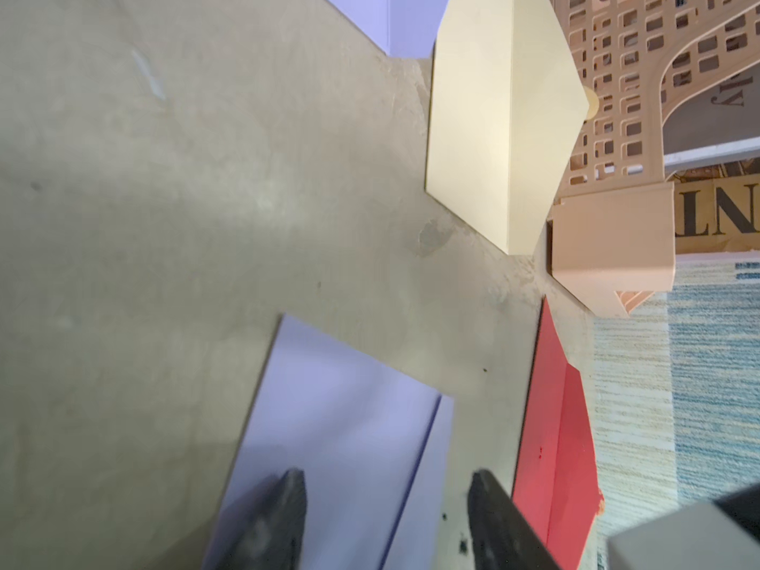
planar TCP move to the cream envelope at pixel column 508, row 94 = Right: 7.6 cm, up: 8.6 cm.
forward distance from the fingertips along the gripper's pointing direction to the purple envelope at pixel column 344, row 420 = 1.7 cm.
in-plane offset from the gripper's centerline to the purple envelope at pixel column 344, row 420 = Left: 1.4 cm, up: 0.5 cm.
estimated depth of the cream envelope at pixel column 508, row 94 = 23.0 cm.
